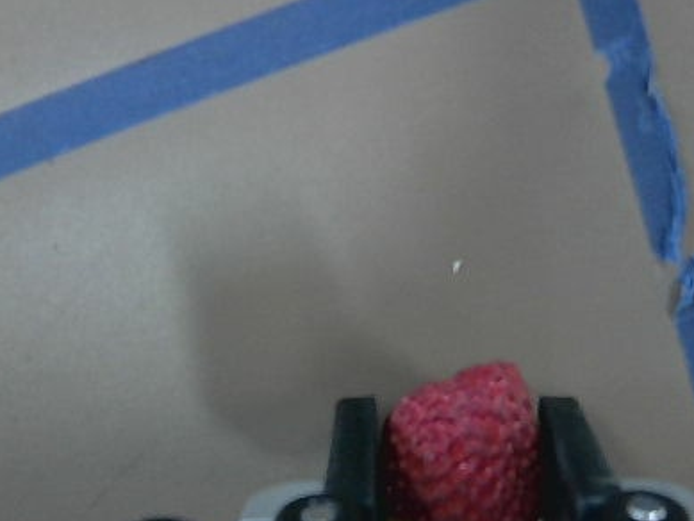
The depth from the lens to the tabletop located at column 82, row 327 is 15.4 cm.
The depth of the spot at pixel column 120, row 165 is 14.8 cm.
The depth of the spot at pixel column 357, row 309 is 15.5 cm.
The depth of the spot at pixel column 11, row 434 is 15.8 cm.
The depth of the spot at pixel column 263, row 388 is 15.8 cm.
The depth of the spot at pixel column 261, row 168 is 14.9 cm.
